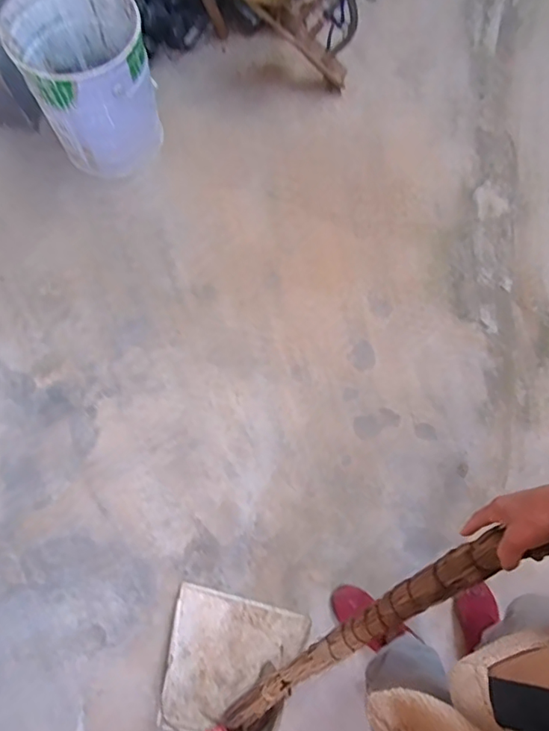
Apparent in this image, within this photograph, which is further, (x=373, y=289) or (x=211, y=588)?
(x=373, y=289)

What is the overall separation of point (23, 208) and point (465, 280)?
44.19 inches

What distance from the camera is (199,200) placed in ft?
4.11

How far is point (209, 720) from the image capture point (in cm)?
93.9

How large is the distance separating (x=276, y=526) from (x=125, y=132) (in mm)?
974

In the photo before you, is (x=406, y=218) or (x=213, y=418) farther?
(x=406, y=218)

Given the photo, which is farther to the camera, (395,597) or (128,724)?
(128,724)

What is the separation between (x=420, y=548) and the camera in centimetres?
107.2

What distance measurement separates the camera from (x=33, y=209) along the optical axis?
4.084ft

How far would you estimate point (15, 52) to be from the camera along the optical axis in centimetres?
107.8

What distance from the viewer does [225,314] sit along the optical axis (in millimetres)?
1179

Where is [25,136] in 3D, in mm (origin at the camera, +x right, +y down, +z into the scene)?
(-639, -586, 1289)

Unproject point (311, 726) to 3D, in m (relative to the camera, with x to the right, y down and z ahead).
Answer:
(0.077, 0.742, 0.973)

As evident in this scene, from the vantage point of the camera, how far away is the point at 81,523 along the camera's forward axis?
1062 millimetres

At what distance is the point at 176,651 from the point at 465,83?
1.57 meters

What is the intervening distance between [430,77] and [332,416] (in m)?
0.98

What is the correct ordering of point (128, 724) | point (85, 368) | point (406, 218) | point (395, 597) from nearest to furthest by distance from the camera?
point (395, 597) → point (128, 724) → point (85, 368) → point (406, 218)

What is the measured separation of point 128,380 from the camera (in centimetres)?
114.7

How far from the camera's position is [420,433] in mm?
1142

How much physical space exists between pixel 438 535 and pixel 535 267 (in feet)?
2.35

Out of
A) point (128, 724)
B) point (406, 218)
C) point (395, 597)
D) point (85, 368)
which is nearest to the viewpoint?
point (395, 597)

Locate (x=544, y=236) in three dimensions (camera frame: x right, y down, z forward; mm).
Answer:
(692, -329, 1261)

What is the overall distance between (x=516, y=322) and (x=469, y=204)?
1.103 feet
